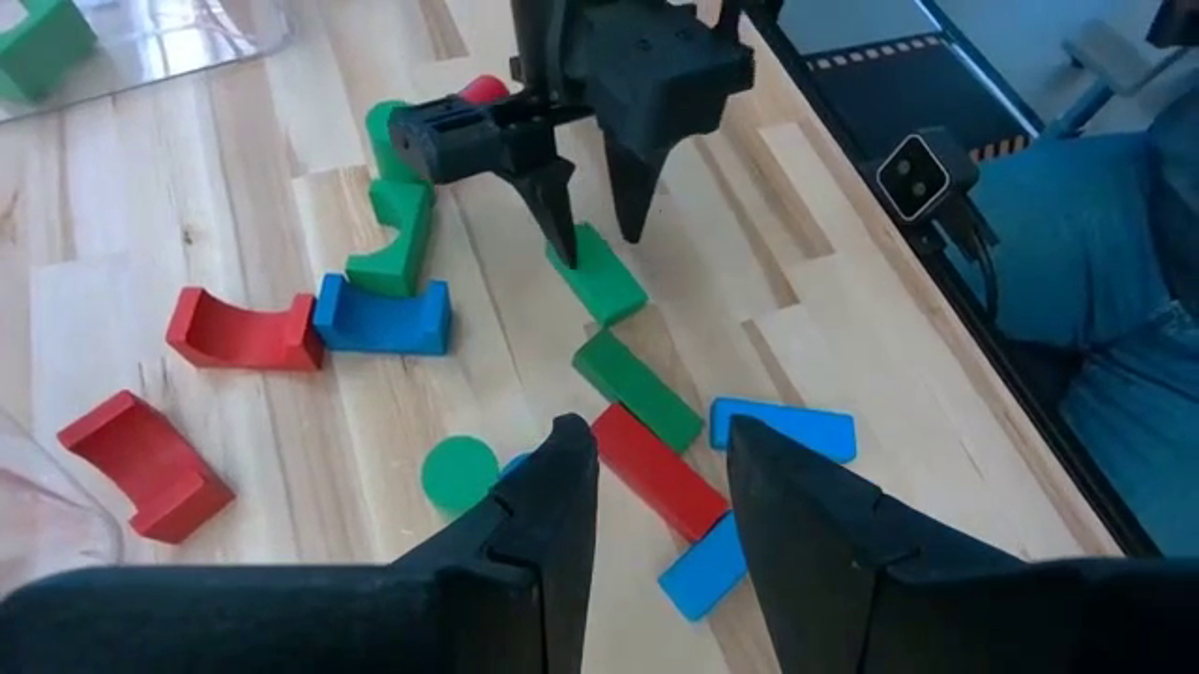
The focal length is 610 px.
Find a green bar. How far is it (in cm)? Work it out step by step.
Location: (606, 362)
Edge pixels: (585, 343), (690, 442)
Size in pixels = √((690 − 585)² + (442 − 343)²) = 144 px
Real size ≈ 7.4 cm
Distance = focal length × real size / size in pixels = 610 × 7.4 / 144 = 31.3 cm
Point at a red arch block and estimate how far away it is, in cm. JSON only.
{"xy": [222, 336], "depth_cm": 29.4}
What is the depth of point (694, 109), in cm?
23.5
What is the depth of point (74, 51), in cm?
36.2
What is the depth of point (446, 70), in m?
0.416
